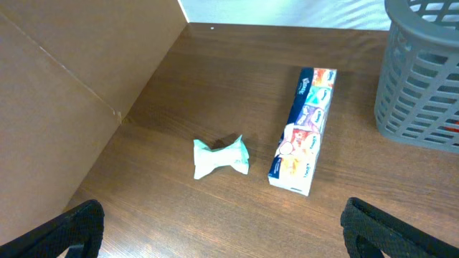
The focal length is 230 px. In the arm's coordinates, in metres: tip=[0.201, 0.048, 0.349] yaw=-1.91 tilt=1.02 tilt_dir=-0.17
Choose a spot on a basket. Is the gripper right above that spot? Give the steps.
Basket: pixel (417, 104)
Spot straight below the gripper: (282, 255)
Gap right in the image ≈ 0.205 m
Gap up in the image ≈ 0.171 m
Image right, in the arm's axes = (cos(yaw), sin(yaw)) = (cos(-1.91), sin(-1.91)) = (-0.333, -0.943)
Image up, in the arm's axes = (-sin(yaw), cos(yaw)) = (0.943, -0.333)
Move = gap right × image right + gap up × image up = 0.205 × (-0.333, -0.943) + 0.171 × (0.943, -0.333) = (0.093, -0.250) m
Goal = tip + move = (0.201, 0.048) + (0.093, -0.250) = (0.294, -0.202) m
Length of the move = √(0.093² + (-0.250)²) = 0.267 m
Lined up (within 0.02 m)? 0.267 ≥ 0.02, so no
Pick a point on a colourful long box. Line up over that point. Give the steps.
Colourful long box: pixel (292, 169)
Spot straight below the gripper: (282, 255)
Gap right in the image ≈ 0.033 m
Gap up in the image ≈ 0.131 m
Image right, in the arm's axes = (cos(yaw), sin(yaw)) = (cos(-1.91), sin(-1.91)) = (-0.333, -0.943)
Image up, in the arm's axes = (-sin(yaw), cos(yaw)) = (0.943, -0.333)
Move = gap right × image right + gap up × image up = 0.033 × (-0.333, -0.943) + 0.131 × (0.943, -0.333) = (0.113, -0.075) m
Goal = tip + move = (0.201, 0.048) + (0.113, -0.075) = (0.314, -0.027) m
Length of the move = √(0.113² + (-0.075)²) = 0.136 m
Lined up already (within 0.02 m)? 0.136 ≥ 0.02, so no
